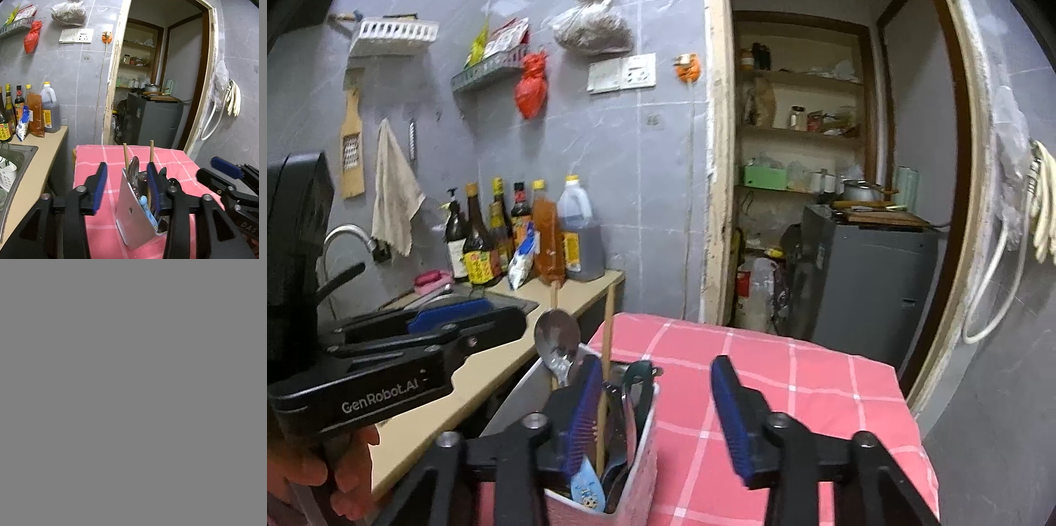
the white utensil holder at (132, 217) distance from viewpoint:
142 mm
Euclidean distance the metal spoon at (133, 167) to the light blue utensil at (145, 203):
64 mm
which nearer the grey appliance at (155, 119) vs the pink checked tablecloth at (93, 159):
the pink checked tablecloth
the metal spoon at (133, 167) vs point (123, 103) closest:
the metal spoon at (133, 167)
